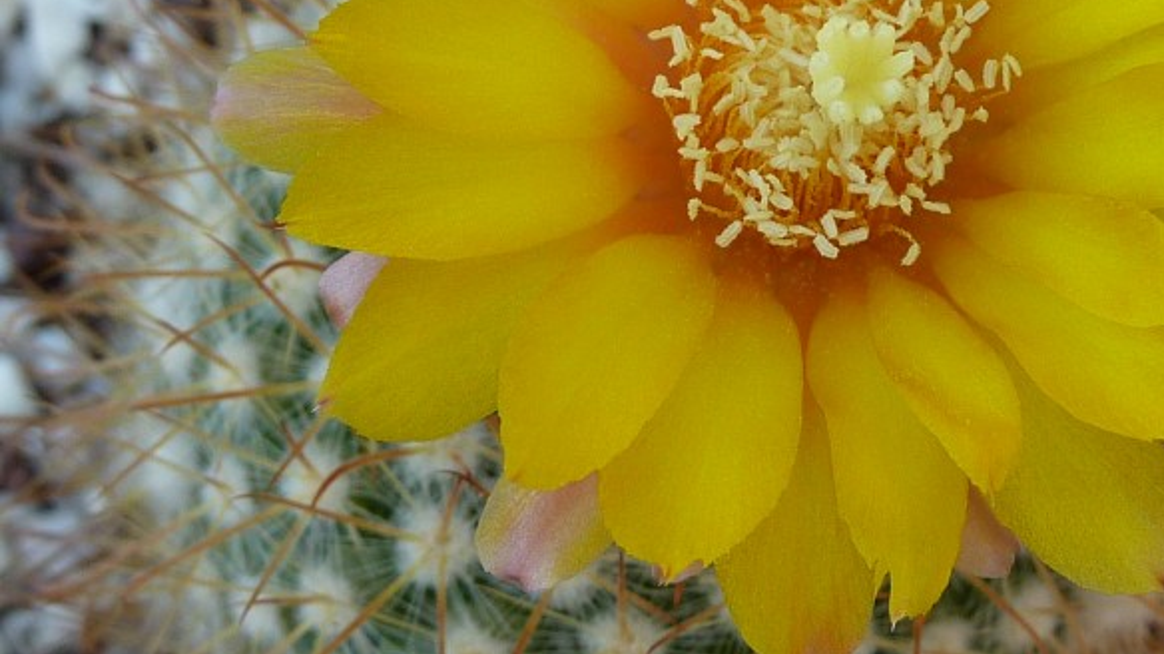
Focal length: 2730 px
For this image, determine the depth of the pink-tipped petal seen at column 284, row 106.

10.2 centimetres or so.

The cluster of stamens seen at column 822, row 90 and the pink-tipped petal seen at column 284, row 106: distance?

About 2.0 centimetres apart.

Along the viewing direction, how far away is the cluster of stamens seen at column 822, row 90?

The depth is 10.0 centimetres.

